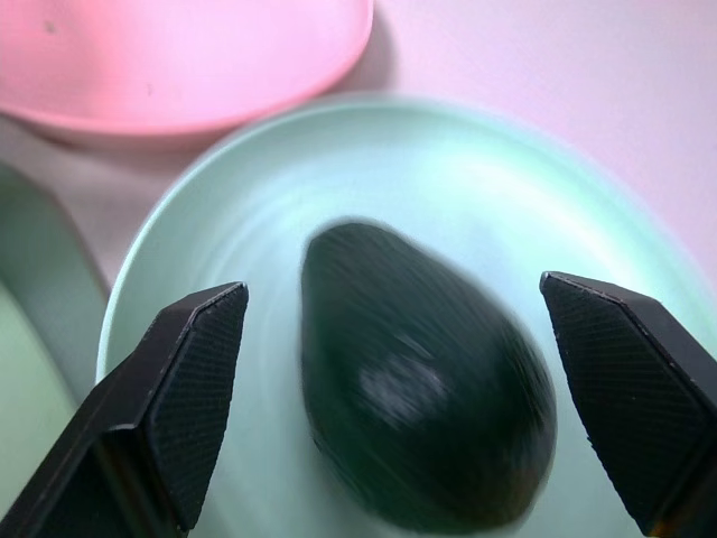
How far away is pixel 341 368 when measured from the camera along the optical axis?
0.318 ft

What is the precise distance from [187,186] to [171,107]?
0.06 metres

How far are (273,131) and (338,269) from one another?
0.07 m

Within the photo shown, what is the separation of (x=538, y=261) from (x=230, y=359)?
0.445ft

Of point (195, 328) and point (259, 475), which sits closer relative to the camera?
point (195, 328)

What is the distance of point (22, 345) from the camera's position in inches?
4.91

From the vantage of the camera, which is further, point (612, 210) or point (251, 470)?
point (612, 210)

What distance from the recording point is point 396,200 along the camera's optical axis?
0.585 feet

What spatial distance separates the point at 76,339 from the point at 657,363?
142mm

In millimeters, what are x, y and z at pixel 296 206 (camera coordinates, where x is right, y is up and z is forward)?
(-21, 23, 165)

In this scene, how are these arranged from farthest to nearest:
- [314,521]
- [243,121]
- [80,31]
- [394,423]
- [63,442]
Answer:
[80,31]
[243,121]
[314,521]
[394,423]
[63,442]

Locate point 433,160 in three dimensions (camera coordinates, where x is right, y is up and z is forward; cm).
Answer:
(3.4, 4.6, 18.9)

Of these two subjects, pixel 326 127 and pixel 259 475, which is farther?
pixel 326 127

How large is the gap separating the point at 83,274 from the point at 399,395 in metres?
0.11

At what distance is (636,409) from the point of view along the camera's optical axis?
70 mm

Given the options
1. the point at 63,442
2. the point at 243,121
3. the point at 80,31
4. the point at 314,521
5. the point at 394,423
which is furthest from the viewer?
the point at 80,31

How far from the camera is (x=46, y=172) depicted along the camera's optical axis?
15.6 cm

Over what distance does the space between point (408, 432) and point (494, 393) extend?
20mm

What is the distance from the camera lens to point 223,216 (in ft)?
0.50

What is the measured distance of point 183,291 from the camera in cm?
13.8

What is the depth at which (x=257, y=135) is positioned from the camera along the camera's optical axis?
153mm

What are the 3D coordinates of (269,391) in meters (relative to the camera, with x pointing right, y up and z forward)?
(-0.025, -0.037, 0.131)

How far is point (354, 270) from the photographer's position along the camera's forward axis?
0.11 metres
